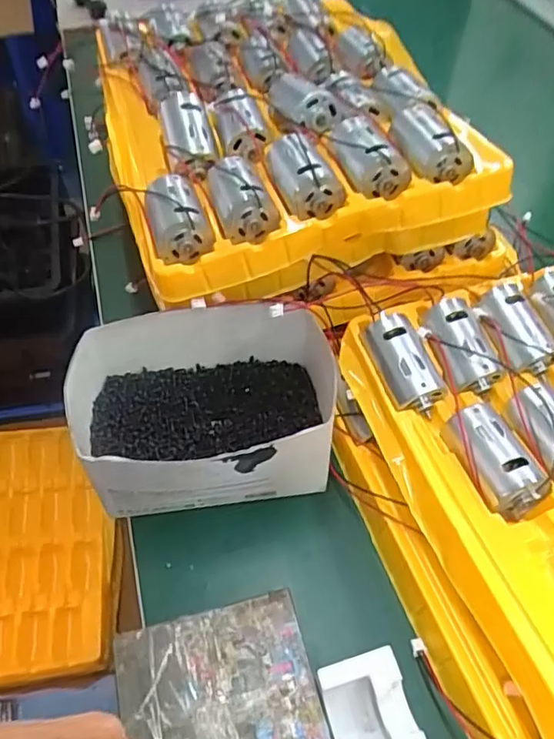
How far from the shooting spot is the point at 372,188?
0.361 metres

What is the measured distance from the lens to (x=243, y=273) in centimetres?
35.8

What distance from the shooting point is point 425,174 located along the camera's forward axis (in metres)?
0.365

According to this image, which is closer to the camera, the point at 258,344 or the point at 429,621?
the point at 429,621

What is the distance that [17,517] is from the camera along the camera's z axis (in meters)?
0.848

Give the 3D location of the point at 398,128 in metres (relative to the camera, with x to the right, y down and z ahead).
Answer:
(0.082, -0.164, 0.400)

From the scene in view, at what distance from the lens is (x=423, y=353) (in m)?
0.379

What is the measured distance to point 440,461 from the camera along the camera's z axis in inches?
13.21

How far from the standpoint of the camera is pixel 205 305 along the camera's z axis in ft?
1.221

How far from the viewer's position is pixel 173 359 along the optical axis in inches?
15.81

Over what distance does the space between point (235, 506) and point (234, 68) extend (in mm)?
332

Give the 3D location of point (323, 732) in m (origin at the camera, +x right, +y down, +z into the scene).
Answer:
(0.023, 0.179, 0.289)

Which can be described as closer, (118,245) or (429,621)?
(429,621)

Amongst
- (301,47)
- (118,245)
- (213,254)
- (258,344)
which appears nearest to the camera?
(213,254)

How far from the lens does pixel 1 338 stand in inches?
32.19

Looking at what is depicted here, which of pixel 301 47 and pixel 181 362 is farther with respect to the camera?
pixel 301 47

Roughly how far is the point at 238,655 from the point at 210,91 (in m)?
0.384

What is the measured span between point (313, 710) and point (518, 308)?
0.879 feet

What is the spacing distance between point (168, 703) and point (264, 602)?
0.069m

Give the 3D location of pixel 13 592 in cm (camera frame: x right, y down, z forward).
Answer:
(-35.8, 30.2, 79.7)

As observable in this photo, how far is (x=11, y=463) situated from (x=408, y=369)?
0.730 metres

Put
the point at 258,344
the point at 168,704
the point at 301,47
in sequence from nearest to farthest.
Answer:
the point at 168,704 → the point at 258,344 → the point at 301,47

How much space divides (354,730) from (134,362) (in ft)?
0.817
